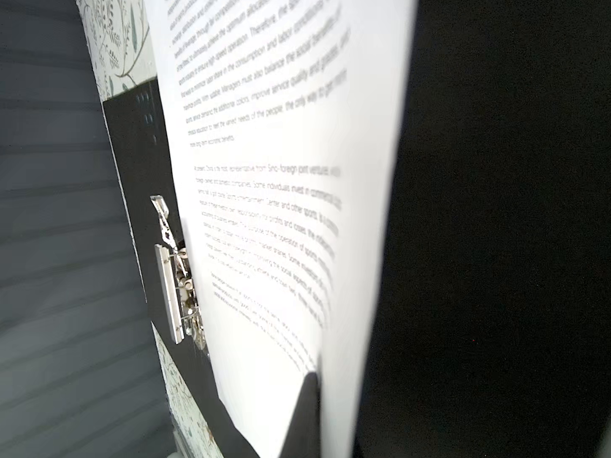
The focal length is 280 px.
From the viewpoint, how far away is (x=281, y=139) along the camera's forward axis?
0.10 m

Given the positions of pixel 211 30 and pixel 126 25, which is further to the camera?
pixel 126 25

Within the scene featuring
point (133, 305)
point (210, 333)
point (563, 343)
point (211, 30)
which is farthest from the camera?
point (133, 305)

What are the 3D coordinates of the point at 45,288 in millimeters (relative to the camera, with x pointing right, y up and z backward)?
(-392, -85, -456)

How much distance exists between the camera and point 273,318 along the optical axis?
12.9 cm

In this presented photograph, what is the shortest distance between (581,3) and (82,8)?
0.53 metres

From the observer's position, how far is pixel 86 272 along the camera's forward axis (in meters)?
0.48

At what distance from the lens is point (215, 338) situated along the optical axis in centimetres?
20.6

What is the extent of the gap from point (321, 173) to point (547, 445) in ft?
0.26

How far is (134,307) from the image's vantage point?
0.53 meters

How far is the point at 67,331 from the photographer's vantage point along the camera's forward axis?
479 mm

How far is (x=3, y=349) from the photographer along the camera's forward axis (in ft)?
1.43

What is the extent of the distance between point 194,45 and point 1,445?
630 mm

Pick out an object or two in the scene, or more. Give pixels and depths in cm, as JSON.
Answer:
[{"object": "sheet", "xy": [282, 199], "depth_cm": 10.5}]

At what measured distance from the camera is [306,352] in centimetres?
11.3

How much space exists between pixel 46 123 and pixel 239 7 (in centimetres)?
49.3

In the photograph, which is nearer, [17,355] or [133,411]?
[17,355]

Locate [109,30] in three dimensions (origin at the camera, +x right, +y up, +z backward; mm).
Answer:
(-193, 185, -292)
